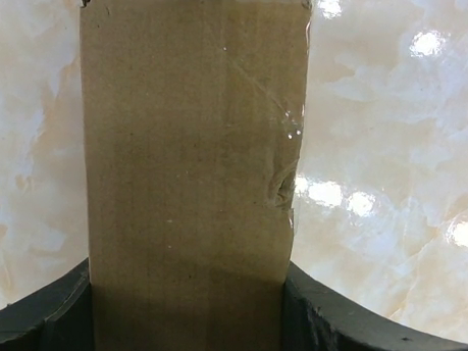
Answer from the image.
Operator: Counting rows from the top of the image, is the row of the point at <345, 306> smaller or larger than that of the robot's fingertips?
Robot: Larger.
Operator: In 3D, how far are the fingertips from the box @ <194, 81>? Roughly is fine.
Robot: 3 in.
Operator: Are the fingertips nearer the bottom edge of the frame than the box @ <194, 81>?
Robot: Yes.
